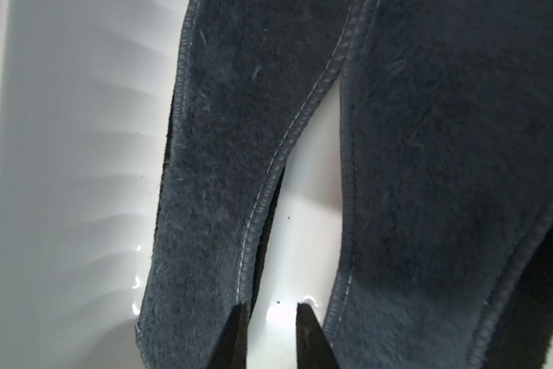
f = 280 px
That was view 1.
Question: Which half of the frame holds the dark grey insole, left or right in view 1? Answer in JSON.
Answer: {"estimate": "right"}

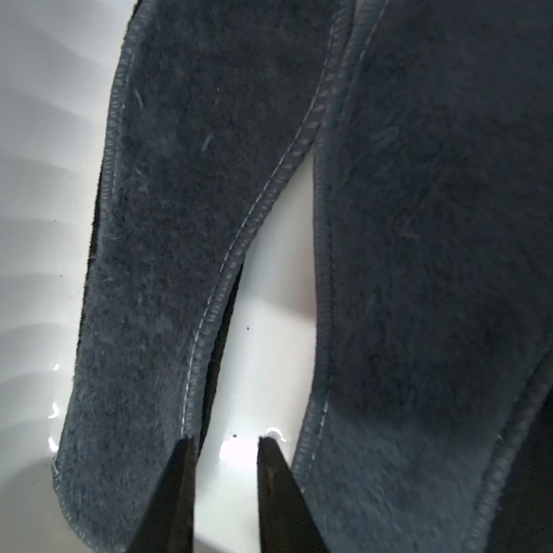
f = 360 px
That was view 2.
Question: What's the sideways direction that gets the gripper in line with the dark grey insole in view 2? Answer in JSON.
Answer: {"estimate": "right"}

